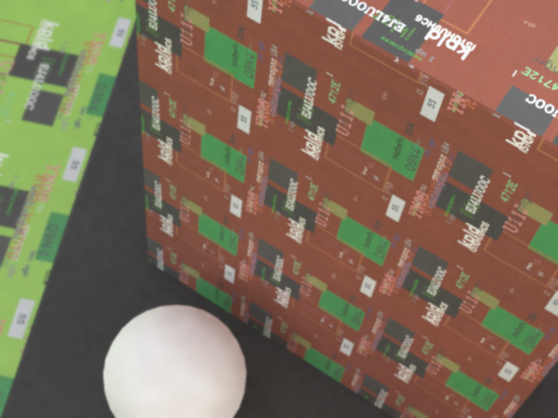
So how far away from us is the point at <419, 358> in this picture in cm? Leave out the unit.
41.4
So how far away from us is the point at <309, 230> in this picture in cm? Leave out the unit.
38.8
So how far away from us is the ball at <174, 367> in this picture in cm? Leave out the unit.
41.4
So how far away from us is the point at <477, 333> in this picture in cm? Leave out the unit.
37.5
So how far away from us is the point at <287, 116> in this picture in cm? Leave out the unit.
34.1
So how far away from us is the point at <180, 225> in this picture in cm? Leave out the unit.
44.8
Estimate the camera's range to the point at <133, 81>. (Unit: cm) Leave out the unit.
54.5
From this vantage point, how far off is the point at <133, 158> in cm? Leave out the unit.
52.4
